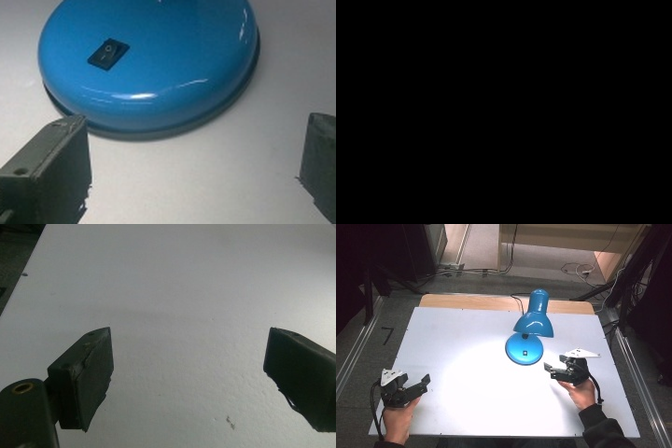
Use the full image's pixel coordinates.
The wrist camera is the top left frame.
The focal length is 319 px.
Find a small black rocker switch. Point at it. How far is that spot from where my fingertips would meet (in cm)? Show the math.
Where the fingertips would meet: at (198, 156), depth ~ 11.2 cm
Small black rocker switch: at (107, 53), depth ~ 18.2 cm
Forward = object depth - fingertip depth = 18.2 - 11.2 = 7.0 cm
Right of the fingertips ~ -4.7 cm
Down from the fingertips ~ -5.4 cm
Total distance = sqrt(forward**2 + right**2 + down**2) = sqrt(7.0**2 + (-4.7)**2 + (-5.4)**2) = 10.0 cm
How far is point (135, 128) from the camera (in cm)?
17.1
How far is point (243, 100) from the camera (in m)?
0.185
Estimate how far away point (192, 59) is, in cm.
17.4
